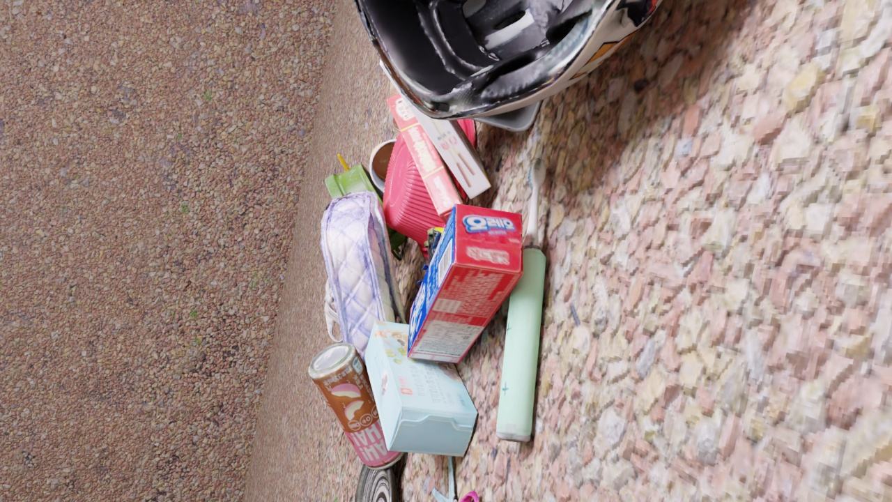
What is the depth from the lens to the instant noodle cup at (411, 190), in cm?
77.7
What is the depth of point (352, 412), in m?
0.694
